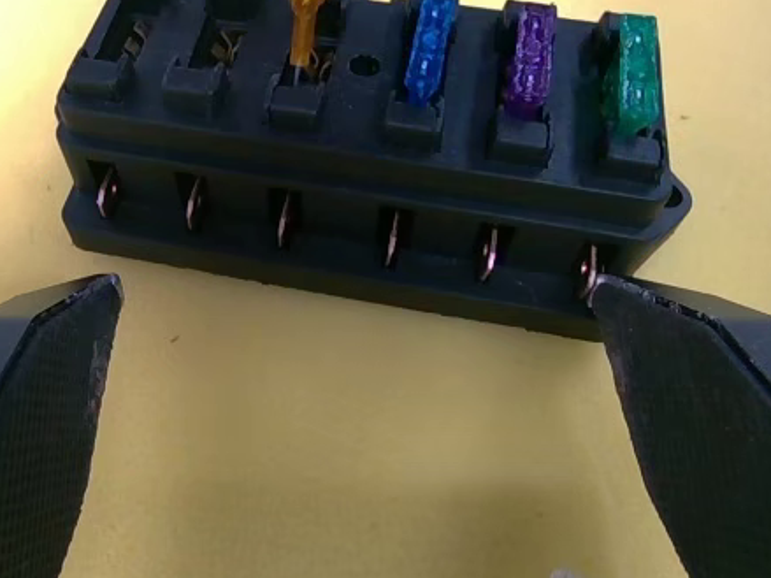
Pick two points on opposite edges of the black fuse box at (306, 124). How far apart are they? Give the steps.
Physical size ≈ 10.0 cm
Opposite edges: (66, 82), (687, 192)
Size in pixels = √((687 - 66)² + (192 - 82)²) = 631 px
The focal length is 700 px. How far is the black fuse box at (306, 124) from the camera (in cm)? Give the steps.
Distance from the camera = focal length · physical size / size in pixels = 700 · 10.0 / 631 = 11.1 cm
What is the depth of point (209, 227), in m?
0.119
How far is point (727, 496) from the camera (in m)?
0.070
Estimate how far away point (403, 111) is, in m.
0.101
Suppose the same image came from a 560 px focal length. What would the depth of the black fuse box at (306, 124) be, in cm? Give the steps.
Distance from the camera = focal length · physical size / size in pixels = 560 · 10.0 / 631 = 8.9 cm
